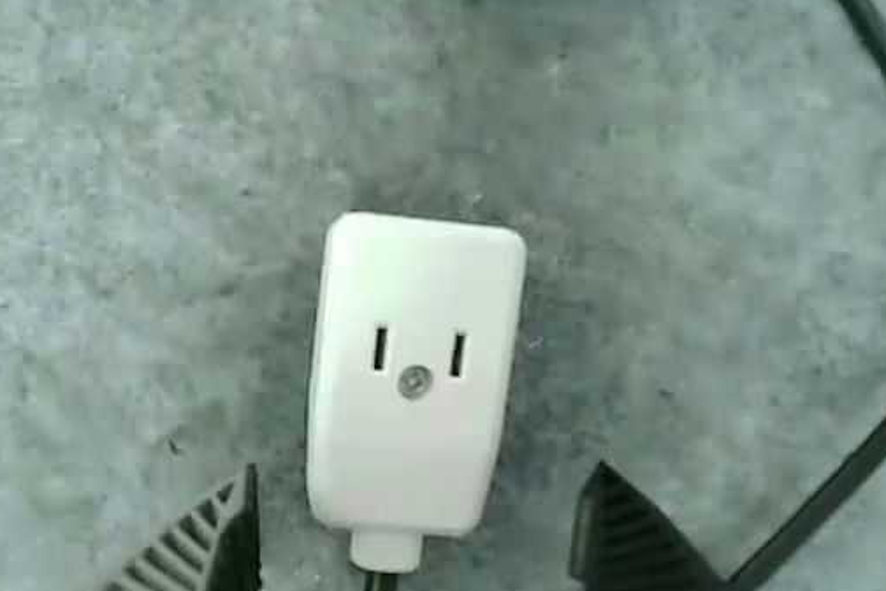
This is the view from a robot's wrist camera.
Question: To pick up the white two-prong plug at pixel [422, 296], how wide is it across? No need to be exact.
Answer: Roughly 3 cm.

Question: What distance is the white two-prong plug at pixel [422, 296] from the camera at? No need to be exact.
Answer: Its depth is about 12 cm.

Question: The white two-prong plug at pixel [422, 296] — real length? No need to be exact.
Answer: Around 6 cm, longest side.

